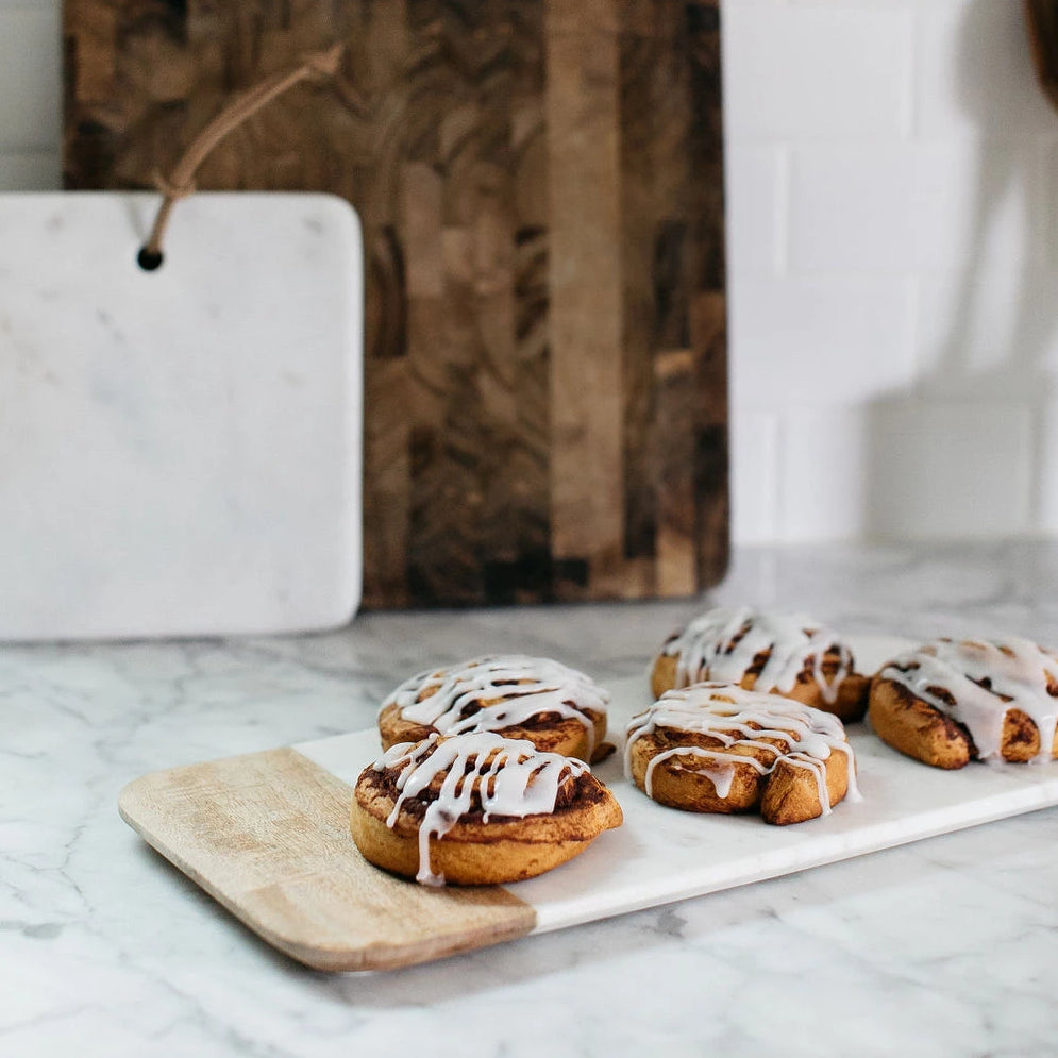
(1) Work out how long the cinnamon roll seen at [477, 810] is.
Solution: 8.2 cm
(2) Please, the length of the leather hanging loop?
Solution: 13.4 cm
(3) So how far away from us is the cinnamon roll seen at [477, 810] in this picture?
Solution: 60.2 cm
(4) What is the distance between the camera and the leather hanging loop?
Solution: 90.6 cm
